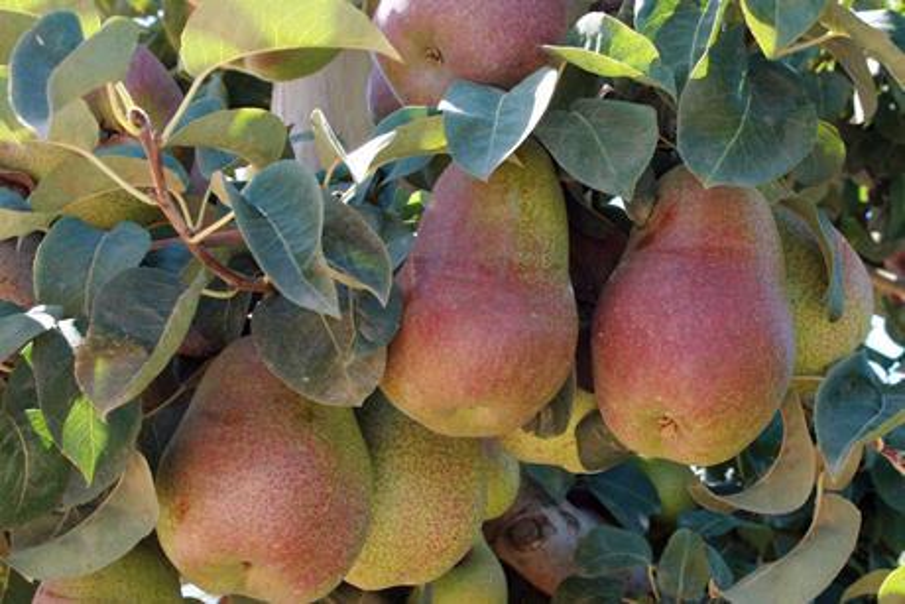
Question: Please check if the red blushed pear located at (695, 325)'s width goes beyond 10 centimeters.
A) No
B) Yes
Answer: A) No

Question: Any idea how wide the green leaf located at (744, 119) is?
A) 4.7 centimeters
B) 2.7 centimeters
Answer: A) 4.7 centimeters

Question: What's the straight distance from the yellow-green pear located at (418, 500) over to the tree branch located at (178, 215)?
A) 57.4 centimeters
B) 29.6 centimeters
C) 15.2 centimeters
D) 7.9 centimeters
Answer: C) 15.2 centimeters

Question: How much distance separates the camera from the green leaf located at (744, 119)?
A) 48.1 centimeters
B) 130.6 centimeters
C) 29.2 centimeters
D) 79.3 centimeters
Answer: D) 79.3 centimeters

